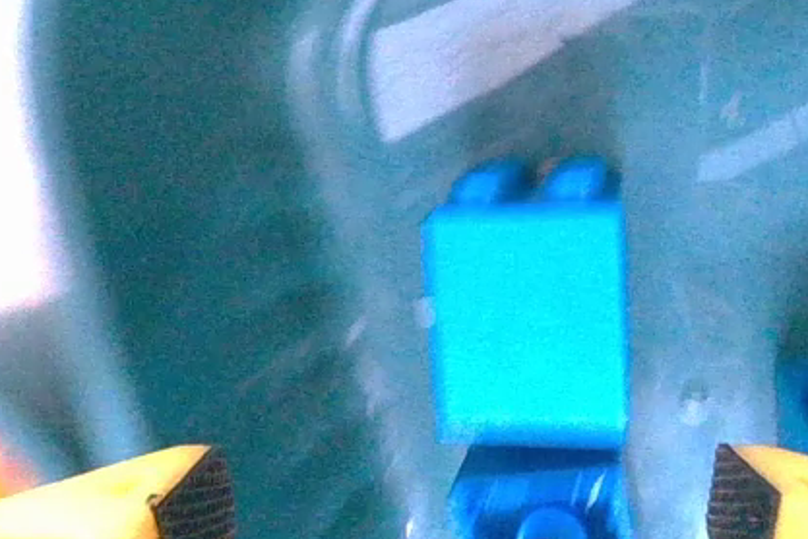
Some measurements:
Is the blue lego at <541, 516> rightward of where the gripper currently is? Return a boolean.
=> true
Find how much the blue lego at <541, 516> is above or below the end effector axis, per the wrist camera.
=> It's 4.2 centimetres down.
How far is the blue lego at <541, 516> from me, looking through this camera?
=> Approximately 14.1 centimetres.
